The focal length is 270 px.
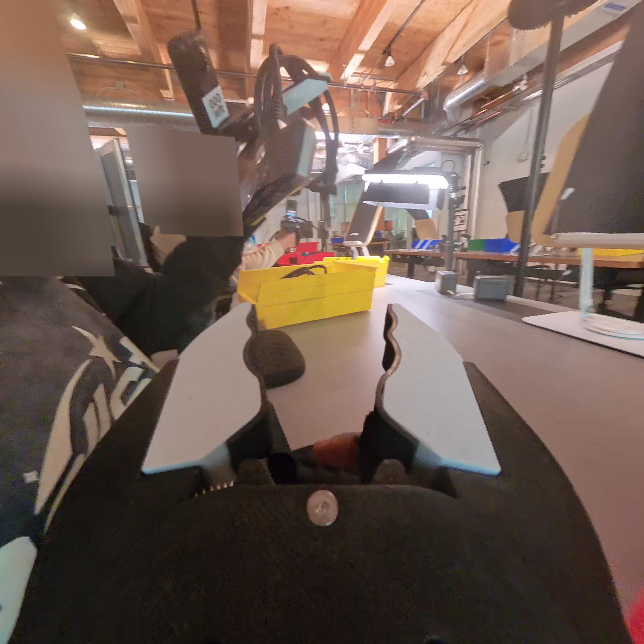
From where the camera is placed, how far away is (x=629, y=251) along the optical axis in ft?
5.082

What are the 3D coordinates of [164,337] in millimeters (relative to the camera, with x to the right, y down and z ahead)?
(-251, 25, 431)

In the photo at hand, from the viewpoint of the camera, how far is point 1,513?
14.5cm

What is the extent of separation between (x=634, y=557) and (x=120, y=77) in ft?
20.163

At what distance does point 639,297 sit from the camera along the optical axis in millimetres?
1497

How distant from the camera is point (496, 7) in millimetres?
2841

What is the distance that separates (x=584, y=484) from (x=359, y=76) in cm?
582.9

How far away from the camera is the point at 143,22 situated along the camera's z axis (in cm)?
292.5

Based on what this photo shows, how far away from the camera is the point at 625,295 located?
2700 mm

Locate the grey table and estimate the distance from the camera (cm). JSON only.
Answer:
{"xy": [522, 383], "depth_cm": 32.5}

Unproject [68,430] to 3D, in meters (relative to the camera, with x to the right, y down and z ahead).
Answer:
(-0.178, 0.077, 0.190)

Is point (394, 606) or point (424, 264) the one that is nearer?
point (394, 606)

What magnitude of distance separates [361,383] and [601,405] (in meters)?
0.247

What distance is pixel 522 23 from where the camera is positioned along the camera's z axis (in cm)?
134.3

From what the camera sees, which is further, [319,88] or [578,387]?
[578,387]

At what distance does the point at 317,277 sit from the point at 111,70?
565.4cm

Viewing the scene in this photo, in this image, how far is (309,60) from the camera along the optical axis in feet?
13.193

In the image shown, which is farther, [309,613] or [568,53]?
[568,53]

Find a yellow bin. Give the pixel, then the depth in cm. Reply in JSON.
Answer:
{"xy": [313, 296], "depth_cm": 57.2}
